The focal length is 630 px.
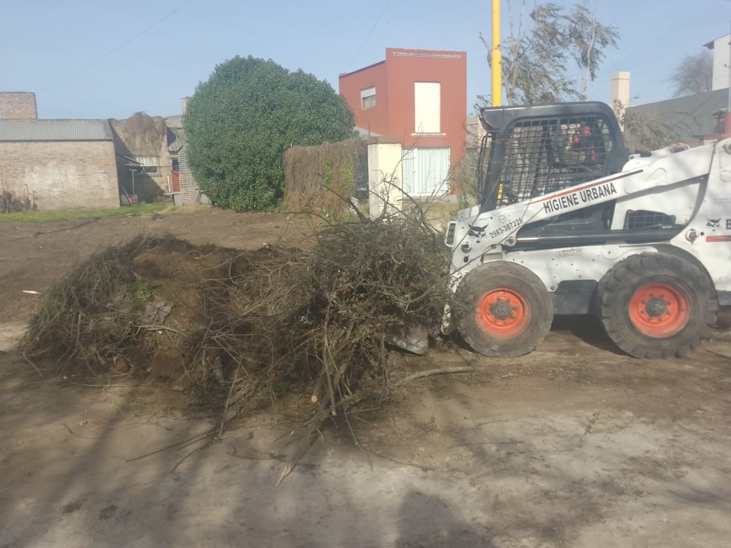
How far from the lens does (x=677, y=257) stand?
238 inches

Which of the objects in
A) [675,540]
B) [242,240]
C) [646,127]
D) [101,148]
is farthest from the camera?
[101,148]

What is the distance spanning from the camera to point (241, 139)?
2028 centimetres

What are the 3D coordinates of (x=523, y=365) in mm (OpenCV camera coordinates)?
(1543, 896, 6162)

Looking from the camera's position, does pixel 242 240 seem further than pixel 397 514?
Yes

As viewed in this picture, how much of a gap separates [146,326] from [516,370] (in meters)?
3.61

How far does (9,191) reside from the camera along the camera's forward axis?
2773cm

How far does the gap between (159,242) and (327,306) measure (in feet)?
10.9

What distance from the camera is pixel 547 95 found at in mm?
18552

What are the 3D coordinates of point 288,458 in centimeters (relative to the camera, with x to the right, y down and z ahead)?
(-55, 131, 446)

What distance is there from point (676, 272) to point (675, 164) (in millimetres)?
1053

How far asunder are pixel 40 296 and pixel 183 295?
9.54 ft

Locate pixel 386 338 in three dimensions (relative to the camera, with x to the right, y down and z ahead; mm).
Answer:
(190, 593, 5806)

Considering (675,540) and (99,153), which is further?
(99,153)

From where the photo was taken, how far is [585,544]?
340 centimetres

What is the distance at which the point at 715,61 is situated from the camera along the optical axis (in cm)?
4649

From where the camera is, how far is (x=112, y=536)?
357 centimetres

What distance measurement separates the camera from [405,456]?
444cm

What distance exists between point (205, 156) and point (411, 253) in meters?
17.4

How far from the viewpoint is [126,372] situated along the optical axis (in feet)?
20.2

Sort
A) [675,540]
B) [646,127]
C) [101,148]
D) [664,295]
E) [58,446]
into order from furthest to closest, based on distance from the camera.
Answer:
[101,148]
[646,127]
[664,295]
[58,446]
[675,540]

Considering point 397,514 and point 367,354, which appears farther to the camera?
point 367,354

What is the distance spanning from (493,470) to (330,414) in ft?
4.44
